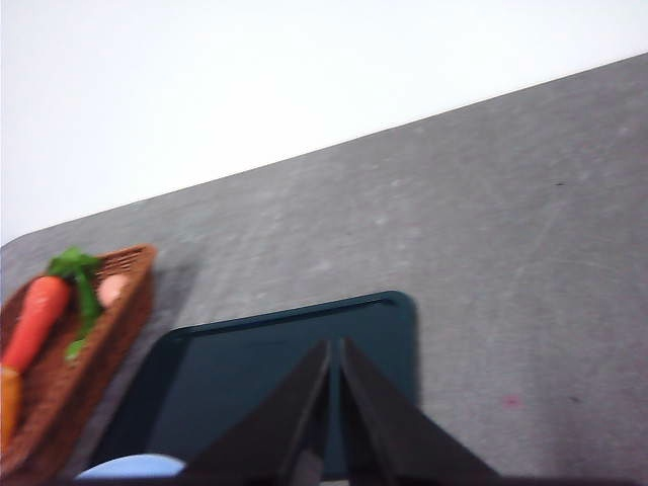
- Which way should the black tray @ (206, 375) slide to get farther from the centre of the photo, left or right?
a) left
b) right
- a
- In photo terms, if a rope tied to the basket @ (62, 392) is pulled rightwards, does the basket @ (62, 392) move away from the centre or toward the centre?
a) toward the centre
b) away from the centre
- a
- Is the pixel column number of the basket @ (62, 392) lower than that of the image's centre column?
a) yes
b) no
- a
